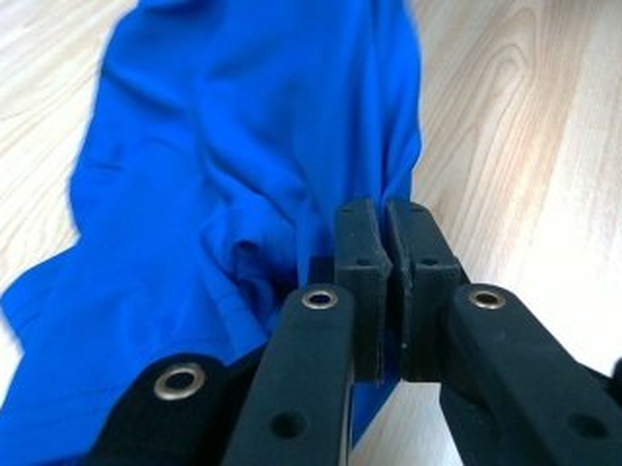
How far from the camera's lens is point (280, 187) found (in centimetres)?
16.8

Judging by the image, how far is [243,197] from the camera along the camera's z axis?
6.83 inches

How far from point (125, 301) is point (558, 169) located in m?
0.183

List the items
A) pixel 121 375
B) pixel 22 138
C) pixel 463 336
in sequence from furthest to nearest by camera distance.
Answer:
pixel 22 138 → pixel 121 375 → pixel 463 336

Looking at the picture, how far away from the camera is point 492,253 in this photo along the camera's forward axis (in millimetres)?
158

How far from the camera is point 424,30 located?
238 millimetres

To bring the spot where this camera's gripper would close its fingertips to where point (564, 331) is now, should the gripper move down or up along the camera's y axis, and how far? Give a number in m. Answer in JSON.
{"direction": "down", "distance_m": 0.032}

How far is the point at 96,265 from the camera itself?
6.72 inches

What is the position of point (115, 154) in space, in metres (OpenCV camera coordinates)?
(-0.092, -0.037, 0.207)

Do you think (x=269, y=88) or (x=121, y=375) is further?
(x=269, y=88)

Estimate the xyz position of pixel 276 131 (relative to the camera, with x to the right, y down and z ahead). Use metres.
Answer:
(-0.014, -0.042, 0.176)

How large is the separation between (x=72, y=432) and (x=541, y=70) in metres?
0.249

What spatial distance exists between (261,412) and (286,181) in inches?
4.89

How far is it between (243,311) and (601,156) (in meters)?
0.165

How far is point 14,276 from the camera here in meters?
0.184

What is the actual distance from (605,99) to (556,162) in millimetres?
51

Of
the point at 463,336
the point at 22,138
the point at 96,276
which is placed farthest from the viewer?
the point at 22,138

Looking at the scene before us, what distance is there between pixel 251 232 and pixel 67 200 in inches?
4.02

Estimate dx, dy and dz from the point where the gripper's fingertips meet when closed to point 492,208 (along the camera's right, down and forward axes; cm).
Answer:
(5.6, -1.2, 5.8)

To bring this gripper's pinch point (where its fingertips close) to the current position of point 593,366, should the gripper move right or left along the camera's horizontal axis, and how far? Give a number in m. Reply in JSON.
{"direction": "right", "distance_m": 0.075}

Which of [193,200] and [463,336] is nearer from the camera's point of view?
[463,336]

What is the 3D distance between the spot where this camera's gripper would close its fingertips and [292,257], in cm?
4.8

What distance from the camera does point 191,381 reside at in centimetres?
6.3

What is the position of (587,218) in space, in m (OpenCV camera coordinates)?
(0.112, -0.006, 0.160)

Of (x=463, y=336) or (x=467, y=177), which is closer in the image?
(x=463, y=336)

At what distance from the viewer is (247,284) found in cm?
15.9

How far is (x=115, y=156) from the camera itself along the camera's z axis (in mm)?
207
